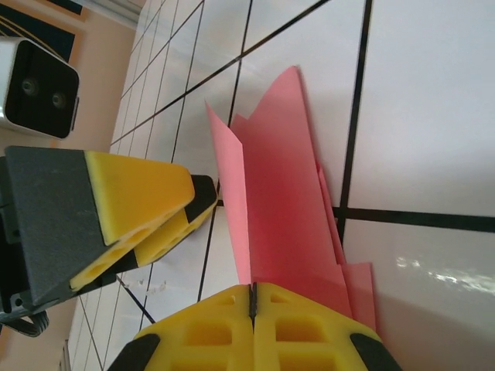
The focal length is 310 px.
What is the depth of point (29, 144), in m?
0.168
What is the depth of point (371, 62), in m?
0.113
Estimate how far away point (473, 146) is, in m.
0.080
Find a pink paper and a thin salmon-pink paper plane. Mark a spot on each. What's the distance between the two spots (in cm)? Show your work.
Pink paper: pixel (229, 156), depth ≈ 12.0 cm
Thin salmon-pink paper plane: pixel (282, 228), depth ≈ 13.1 cm
Difference across the image ≈ 3.7 cm
Depth difference = 13.1 - 12.0 = 1.1 cm
Distance = √(difference across the image² + depth difference²) = √(3.7² + 1.1²) = 3.9 cm
